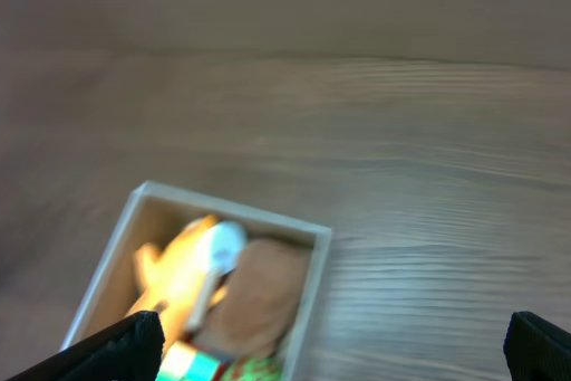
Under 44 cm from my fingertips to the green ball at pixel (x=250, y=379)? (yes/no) Yes
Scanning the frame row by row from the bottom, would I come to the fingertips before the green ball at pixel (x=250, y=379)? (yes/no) No
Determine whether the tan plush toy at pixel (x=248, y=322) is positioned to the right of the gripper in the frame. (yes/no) No
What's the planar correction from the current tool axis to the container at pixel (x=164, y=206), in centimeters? 17.0 to the left / 8.9 down
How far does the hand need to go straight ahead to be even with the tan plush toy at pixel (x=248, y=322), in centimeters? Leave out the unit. 16.2
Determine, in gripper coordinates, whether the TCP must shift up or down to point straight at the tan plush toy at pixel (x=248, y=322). down
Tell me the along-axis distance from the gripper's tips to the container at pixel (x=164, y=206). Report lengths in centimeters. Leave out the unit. 26.1
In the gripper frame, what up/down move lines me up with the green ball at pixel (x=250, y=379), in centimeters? 19.9 down
